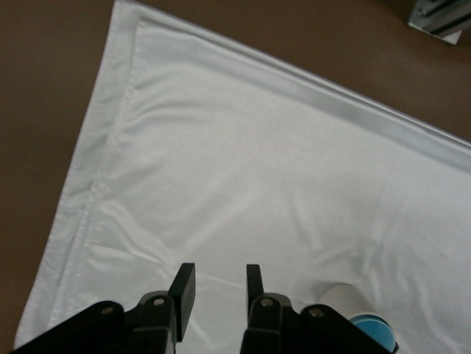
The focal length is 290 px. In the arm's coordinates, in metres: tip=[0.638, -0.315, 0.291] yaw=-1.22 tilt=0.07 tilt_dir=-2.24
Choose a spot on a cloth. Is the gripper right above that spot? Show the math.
Cloth: at (223, 158)
Going straight down, the gripper lands at: (224, 192)
Gap right in the picture ≈ 0.000 m
Gap up in the picture ≈ 0.052 m
Picture right, in the arm's axes = (cos(yaw), sin(yaw)) = (cos(-1.22), sin(-1.22)) = (0.344, -0.939)
Picture up, in the arm's axes = (-sin(yaw), cos(yaw)) = (0.939, 0.344)
Move = gap right × picture right + gap up × picture up = 0.000 × (0.344, -0.939) + 0.052 × (0.939, 0.344) = (0.049, 0.018) m
Goal = tip + move = (0.638, -0.315) + (0.049, 0.018) = (0.687, -0.297) m
Length of the move = √(0.049² + 0.018²) = 0.052 m
Lined up (within 0.02 m)? 0.052 ≥ 0.02, so no
